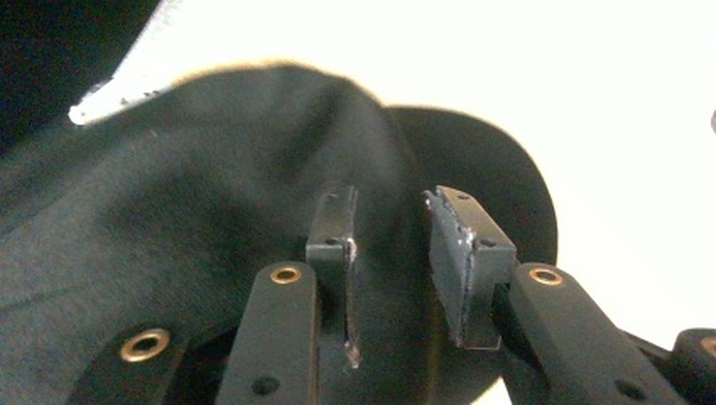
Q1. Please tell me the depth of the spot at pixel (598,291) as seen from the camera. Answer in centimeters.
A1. 27.0

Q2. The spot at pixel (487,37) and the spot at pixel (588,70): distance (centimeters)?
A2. 8.5

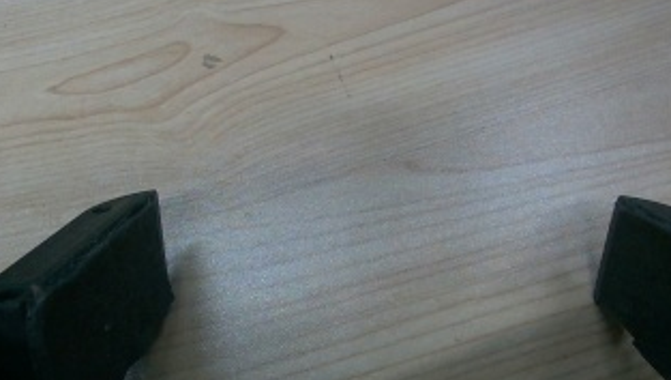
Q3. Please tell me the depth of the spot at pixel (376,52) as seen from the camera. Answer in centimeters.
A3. 15.4

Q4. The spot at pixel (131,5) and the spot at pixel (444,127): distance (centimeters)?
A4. 11.5

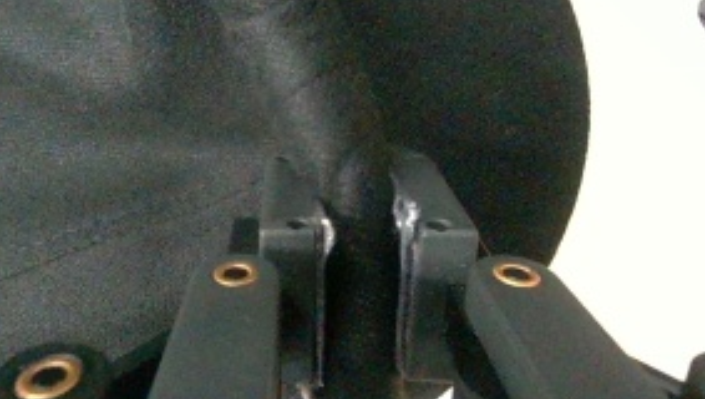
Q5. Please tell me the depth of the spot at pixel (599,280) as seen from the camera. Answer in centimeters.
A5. 34.2

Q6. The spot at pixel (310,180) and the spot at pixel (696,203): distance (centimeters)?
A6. 31.6

